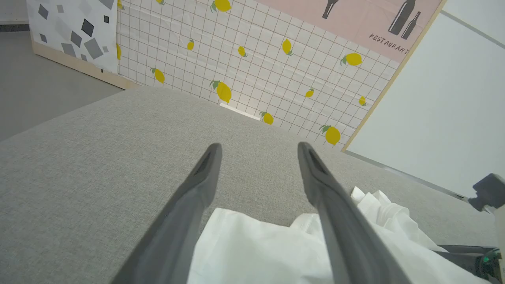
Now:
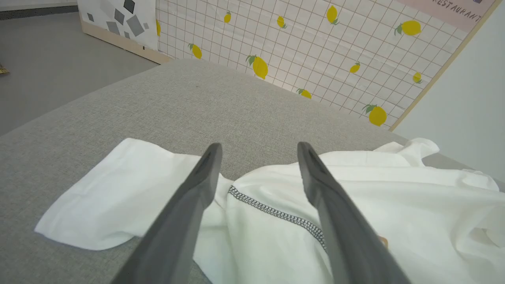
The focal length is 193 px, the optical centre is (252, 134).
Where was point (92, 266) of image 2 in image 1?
out of view
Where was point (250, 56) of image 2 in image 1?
[214, 81]
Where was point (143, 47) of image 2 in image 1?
[102, 70]
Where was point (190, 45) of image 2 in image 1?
[152, 69]
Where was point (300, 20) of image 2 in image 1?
[259, 50]
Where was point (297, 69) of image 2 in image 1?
[259, 94]
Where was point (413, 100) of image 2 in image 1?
[361, 120]
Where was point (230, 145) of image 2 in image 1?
[185, 176]
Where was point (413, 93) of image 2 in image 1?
[360, 114]
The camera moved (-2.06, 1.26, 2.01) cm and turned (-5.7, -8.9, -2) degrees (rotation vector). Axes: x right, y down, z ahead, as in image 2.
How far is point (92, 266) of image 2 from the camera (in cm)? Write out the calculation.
In image 1: out of view, so can't triangulate
Depth by eye ≈ 12.9 cm
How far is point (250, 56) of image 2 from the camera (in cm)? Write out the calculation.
In image 1: (214, 81)
Lens distortion: small
With the camera's turn undone = (214, 81) rotated by (5.7, 8.9, 2) degrees = (246, 60)
Disparity in x = 246 - 250 = -4 px, too small to triangulate
Depth by eye ≈ 91.2 cm
